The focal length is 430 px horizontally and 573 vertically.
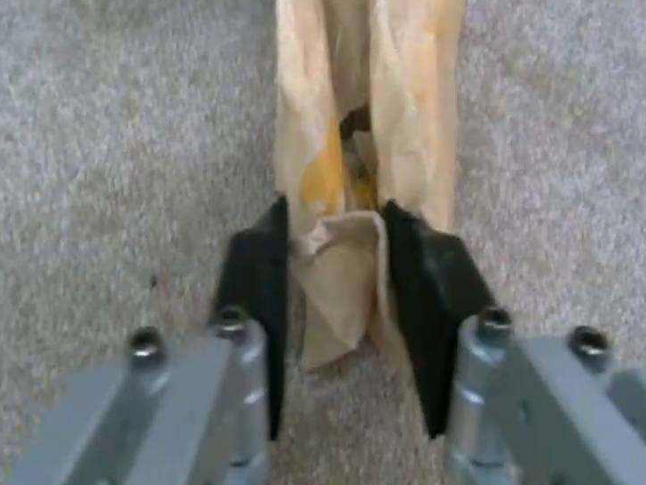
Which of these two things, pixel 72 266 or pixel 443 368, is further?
pixel 72 266

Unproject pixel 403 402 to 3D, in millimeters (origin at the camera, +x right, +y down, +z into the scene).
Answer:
(33, 50, 183)

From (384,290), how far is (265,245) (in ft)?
0.125

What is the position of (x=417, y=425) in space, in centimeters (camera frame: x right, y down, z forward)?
(3.9, 5.7, 18.2)

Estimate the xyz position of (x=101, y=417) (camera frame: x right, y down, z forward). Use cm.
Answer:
(-3.6, 2.1, 6.8)

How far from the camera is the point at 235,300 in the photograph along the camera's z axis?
95 millimetres

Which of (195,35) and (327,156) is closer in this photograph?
(327,156)

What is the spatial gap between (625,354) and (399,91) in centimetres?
16.4

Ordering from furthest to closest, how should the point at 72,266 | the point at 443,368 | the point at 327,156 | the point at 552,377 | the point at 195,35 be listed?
the point at 195,35 > the point at 72,266 > the point at 327,156 > the point at 443,368 > the point at 552,377

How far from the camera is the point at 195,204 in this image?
187 millimetres

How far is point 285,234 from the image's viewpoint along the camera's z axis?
0.117m

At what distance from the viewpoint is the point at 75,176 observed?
0.179 m

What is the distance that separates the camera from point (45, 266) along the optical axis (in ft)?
0.545

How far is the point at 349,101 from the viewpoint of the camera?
0.476ft

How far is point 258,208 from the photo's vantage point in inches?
7.61

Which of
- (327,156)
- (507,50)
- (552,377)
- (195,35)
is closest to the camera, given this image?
(552,377)

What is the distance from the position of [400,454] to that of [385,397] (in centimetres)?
1.7

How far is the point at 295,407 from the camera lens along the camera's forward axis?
17.2 cm

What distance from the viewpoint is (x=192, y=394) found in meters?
0.069

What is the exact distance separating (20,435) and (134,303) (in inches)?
1.99

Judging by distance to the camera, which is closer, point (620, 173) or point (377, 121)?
point (377, 121)

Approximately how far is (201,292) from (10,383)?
7.2cm
